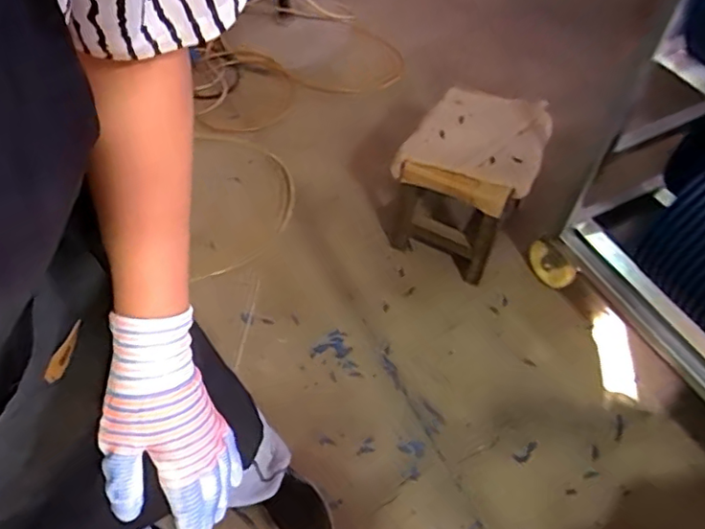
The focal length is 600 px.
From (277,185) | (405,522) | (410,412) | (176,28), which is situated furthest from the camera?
(277,185)

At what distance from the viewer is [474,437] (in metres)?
1.174

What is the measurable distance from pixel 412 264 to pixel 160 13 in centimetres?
116.2

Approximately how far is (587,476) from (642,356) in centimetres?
27.5

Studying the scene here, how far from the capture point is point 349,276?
141.4 cm

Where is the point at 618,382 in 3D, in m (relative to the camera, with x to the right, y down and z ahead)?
(0.554, 0.247, 1.285)

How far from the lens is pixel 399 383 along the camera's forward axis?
49.64 inches

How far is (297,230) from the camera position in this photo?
1509mm

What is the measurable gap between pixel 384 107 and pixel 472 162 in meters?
0.565

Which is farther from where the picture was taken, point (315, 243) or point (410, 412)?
point (315, 243)

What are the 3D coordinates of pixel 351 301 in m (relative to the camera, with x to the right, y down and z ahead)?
(-0.004, 0.084, 1.374)

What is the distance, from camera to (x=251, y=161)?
166.4cm

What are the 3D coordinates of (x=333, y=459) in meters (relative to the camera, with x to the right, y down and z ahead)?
(-0.037, 0.376, 1.158)

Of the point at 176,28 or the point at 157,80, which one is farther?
the point at 157,80

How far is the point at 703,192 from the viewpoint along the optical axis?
1.062m

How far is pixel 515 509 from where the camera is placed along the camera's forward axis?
110.8cm

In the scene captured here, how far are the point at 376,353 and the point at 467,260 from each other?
1.009 feet

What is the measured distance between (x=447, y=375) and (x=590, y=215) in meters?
0.459

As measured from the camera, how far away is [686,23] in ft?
3.294

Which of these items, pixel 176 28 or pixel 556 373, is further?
pixel 556 373

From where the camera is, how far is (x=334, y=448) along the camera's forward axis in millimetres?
1174

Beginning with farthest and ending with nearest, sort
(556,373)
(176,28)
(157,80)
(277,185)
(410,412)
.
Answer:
(277,185)
(556,373)
(410,412)
(157,80)
(176,28)

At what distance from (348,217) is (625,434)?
0.777 m
